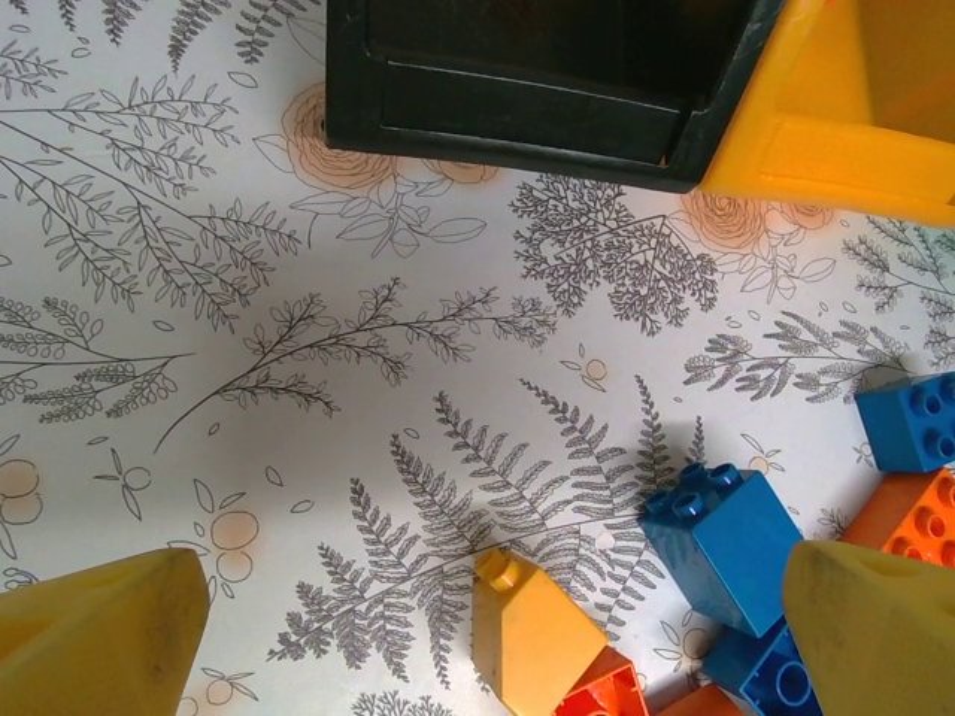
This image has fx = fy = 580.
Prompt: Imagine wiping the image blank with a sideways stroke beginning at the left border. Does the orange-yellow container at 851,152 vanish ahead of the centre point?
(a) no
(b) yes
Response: (a) no

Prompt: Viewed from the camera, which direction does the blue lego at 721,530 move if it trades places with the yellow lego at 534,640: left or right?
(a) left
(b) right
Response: (a) left

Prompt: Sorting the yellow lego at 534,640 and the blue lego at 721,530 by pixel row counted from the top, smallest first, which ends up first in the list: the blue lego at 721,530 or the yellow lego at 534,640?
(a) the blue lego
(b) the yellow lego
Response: (a) the blue lego

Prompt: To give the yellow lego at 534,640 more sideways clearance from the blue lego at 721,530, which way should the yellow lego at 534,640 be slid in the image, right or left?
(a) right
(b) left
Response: (b) left

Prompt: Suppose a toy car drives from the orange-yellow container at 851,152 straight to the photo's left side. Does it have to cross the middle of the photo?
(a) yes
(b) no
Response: (a) yes

